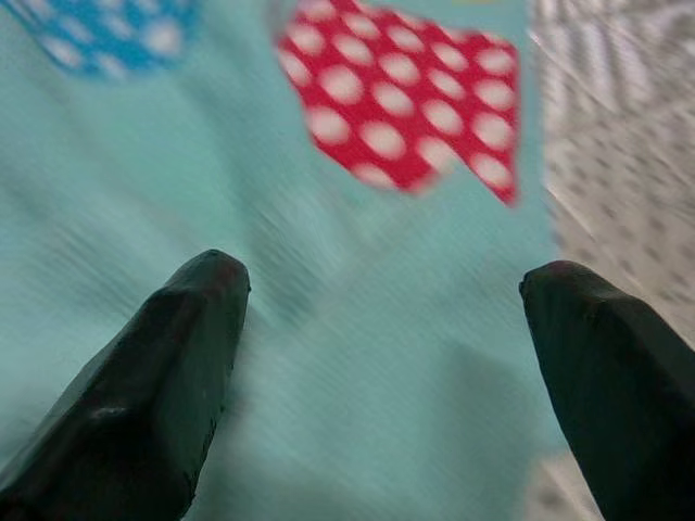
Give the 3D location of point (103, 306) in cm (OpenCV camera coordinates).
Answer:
(-6.8, 1.4, 11.9)

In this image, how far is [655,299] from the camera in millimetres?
209

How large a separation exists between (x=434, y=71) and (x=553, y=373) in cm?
21.1

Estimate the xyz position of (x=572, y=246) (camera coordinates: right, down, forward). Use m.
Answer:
(0.109, -0.004, 0.213)

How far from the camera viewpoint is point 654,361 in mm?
61

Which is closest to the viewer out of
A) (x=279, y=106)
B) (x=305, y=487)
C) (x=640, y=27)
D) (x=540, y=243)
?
(x=305, y=487)

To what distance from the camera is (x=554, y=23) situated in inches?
13.15

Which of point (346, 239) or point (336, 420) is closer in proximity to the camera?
point (336, 420)

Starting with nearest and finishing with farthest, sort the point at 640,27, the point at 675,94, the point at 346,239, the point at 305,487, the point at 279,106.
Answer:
the point at 305,487, the point at 346,239, the point at 279,106, the point at 675,94, the point at 640,27

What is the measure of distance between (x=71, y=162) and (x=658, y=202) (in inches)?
11.40

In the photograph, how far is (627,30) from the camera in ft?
1.172

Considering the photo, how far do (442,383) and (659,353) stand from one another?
71 mm

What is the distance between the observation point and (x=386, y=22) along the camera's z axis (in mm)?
268

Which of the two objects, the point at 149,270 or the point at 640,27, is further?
the point at 640,27

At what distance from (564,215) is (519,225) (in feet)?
0.126

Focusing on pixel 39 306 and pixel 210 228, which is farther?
pixel 210 228

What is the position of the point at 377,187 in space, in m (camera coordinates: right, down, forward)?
(0.012, -0.030, 0.191)

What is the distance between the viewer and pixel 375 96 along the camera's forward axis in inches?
9.00

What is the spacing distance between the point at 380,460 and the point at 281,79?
0.474 feet

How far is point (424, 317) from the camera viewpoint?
139 millimetres

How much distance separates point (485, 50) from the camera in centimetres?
27.5

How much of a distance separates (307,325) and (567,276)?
0.224ft

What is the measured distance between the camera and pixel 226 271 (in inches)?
3.61
